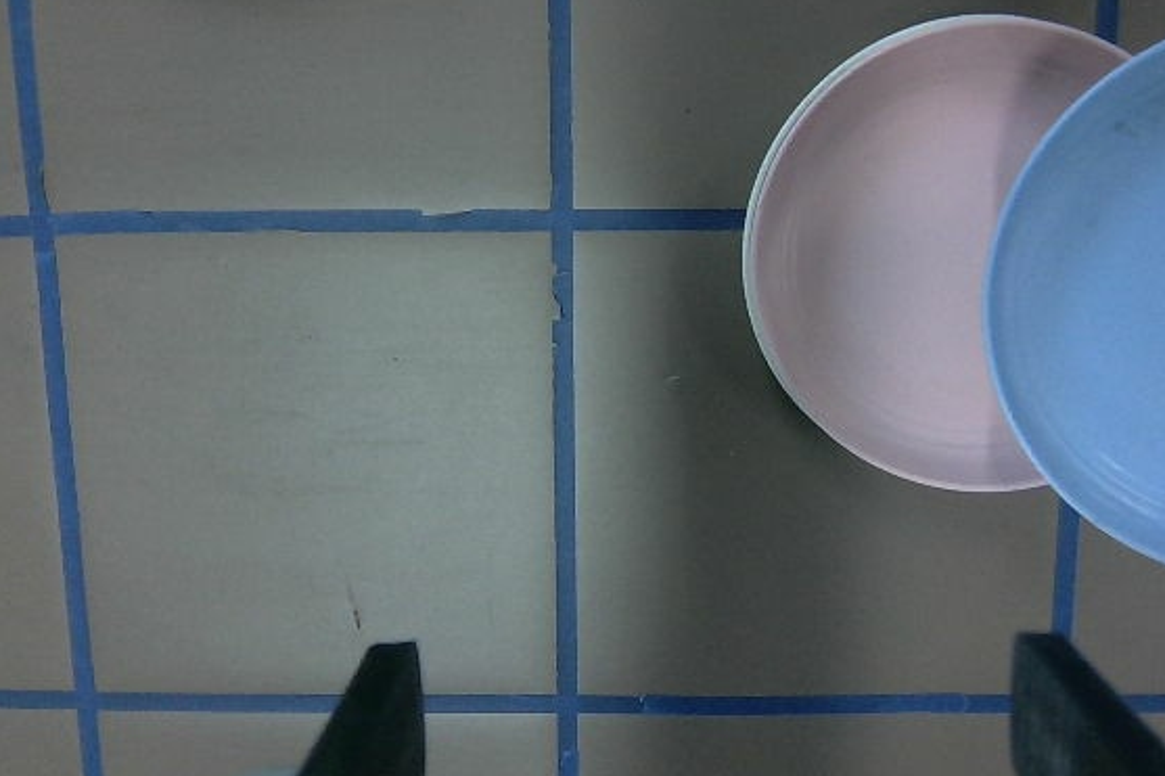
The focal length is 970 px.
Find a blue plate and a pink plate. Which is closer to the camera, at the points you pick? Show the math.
Blue plate: pixel (1143, 275), depth ~ 37.7 cm
Pink plate: pixel (887, 176), depth ~ 43.5 cm
Compare the depths: 37.7 < 43.5
Answer: blue plate
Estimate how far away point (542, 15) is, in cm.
43.4
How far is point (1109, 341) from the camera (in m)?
0.382
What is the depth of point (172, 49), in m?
0.438
